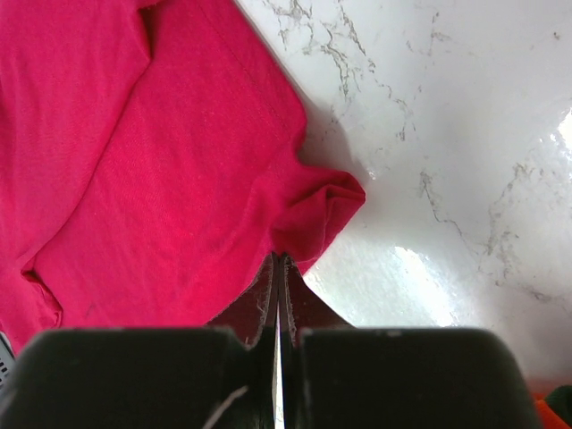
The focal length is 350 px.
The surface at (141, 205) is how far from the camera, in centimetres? Around 24cm.
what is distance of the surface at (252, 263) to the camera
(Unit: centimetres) The camera is 20cm from the surface at (252, 263).
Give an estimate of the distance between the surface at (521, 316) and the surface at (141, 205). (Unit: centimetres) Looks like 22cm.
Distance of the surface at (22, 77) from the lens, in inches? The depth is 10in.
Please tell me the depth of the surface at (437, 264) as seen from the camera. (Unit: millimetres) Looks like 145mm.
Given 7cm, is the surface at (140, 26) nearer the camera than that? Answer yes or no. no
